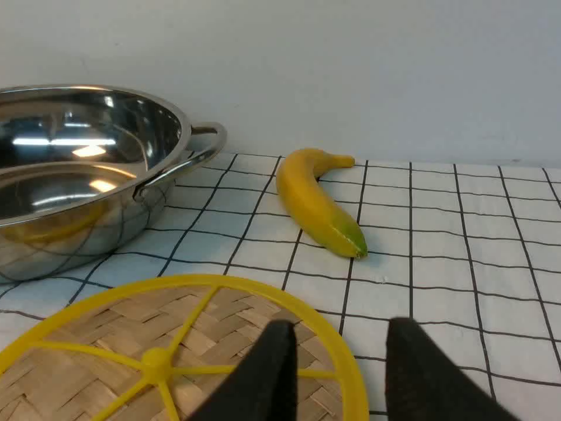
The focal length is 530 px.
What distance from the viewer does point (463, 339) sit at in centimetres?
34.2

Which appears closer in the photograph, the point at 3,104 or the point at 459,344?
the point at 459,344

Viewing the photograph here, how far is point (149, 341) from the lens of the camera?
32.1cm

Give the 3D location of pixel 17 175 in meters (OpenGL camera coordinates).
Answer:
(-0.250, 0.033, -0.532)

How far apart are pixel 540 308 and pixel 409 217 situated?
0.142 m

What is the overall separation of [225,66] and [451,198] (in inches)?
10.25

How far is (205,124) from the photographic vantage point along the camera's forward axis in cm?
46.8

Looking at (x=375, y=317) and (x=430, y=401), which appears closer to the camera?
(x=430, y=401)

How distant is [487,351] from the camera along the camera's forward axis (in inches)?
13.07

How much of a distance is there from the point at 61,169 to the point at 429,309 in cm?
37.5

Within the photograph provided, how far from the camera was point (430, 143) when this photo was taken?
550 mm

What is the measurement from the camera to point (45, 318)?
1.225 ft

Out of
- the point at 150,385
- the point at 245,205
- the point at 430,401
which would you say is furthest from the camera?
the point at 245,205

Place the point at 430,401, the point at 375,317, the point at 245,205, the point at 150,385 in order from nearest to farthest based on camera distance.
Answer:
the point at 430,401 < the point at 150,385 < the point at 375,317 < the point at 245,205

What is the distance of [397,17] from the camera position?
489mm

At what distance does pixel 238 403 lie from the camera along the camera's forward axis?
0.266ft

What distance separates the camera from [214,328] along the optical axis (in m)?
0.330

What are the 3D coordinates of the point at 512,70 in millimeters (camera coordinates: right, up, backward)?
(222, 134, -496)

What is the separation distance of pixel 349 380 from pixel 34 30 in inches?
18.67

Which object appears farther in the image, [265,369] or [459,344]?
[459,344]

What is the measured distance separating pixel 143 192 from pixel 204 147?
0.064 m

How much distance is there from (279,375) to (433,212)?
1.352 feet

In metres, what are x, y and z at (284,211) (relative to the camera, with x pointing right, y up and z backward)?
(0.004, -0.001, -0.482)
